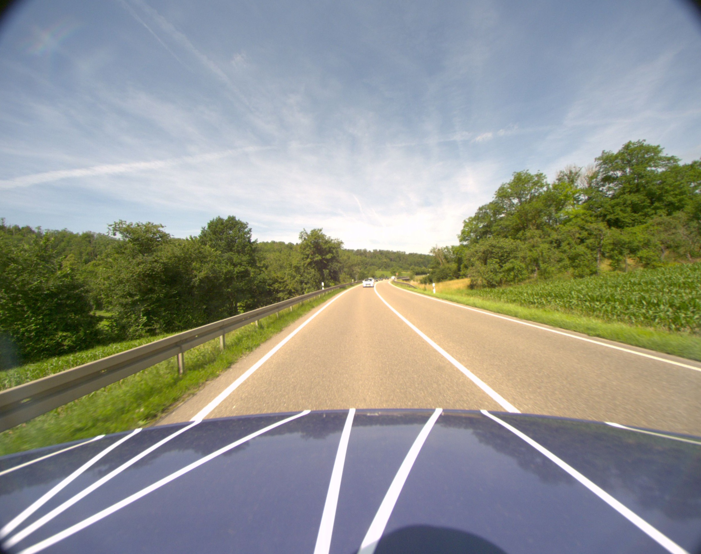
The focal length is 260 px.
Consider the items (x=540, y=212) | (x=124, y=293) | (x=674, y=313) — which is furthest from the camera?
(x=540, y=212)

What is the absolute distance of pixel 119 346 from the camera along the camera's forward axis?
15291mm

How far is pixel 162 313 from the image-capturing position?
21348mm

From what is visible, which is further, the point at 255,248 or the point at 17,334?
the point at 255,248

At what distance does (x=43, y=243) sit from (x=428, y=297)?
2595 centimetres

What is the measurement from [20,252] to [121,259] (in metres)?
4.82

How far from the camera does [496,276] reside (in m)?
31.2

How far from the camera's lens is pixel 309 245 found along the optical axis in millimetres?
31495

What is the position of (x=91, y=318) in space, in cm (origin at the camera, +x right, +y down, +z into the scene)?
(-1779, 288, 1774)

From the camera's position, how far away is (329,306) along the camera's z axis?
15.4 meters

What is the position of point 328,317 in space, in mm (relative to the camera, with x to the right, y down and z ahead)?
(-958, 1776, 11215)

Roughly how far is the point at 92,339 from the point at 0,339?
3.90m

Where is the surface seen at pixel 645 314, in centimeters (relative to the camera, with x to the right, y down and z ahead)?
(1261, 160, 1081)

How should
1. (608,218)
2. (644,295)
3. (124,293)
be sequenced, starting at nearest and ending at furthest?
(644,295) < (124,293) < (608,218)

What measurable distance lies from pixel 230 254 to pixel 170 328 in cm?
3064

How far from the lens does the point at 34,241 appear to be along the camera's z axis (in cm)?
1550

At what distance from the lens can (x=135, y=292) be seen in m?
20.1

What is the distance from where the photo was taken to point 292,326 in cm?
924

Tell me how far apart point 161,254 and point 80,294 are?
5194 mm

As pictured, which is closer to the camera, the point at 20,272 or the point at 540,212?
the point at 20,272

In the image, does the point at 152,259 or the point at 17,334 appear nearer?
the point at 17,334

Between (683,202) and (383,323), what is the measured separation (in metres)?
58.2

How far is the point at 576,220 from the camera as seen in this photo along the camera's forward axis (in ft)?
138
